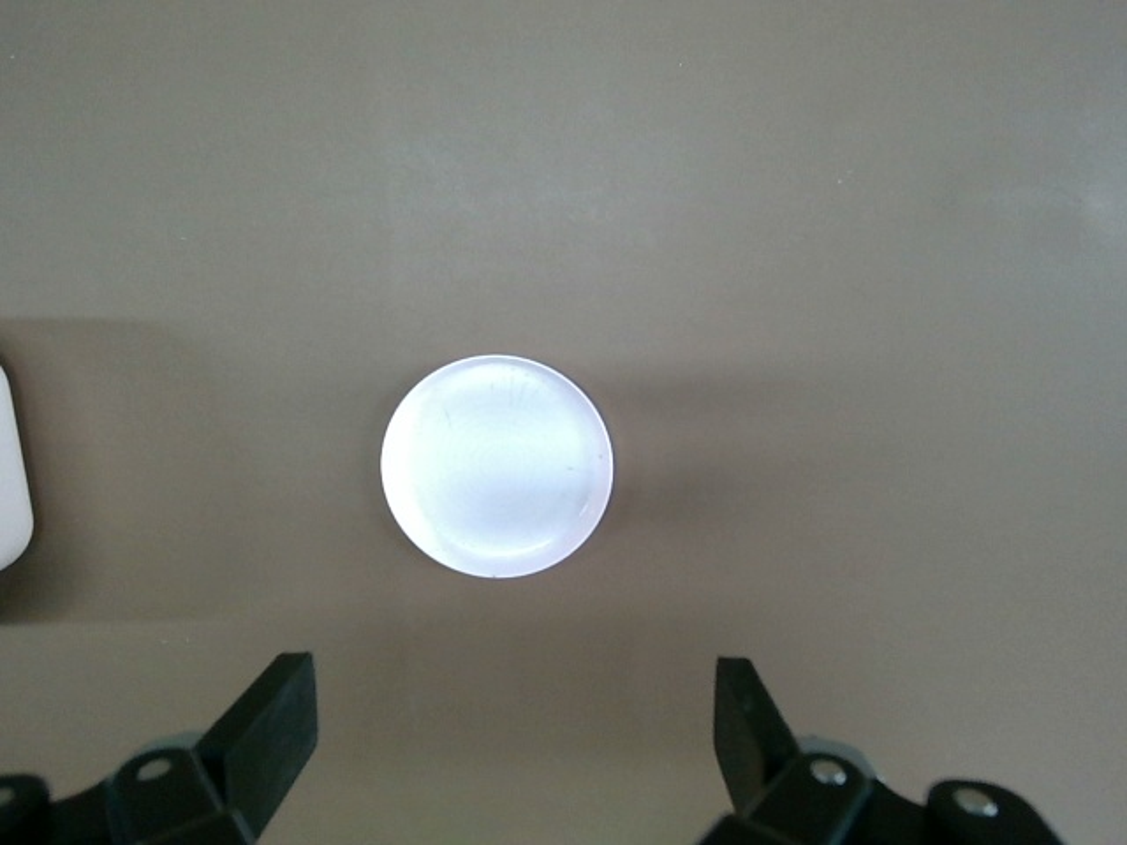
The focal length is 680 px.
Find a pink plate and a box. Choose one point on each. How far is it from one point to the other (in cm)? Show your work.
Pink plate: pixel (497, 463), depth ≈ 55.9 cm
Box: pixel (11, 467), depth ≈ 52.6 cm
Gap across the image ≈ 37.6 cm
Depth gap = 55.9 - 52.6 = 3.3 cm
Straight-line distance = √(gap across the image² + depth gap²) = √(37.6² + 3.3²) = 37.7 cm
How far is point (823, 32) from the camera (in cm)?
49.7
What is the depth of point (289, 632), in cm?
58.9
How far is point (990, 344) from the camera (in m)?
0.548
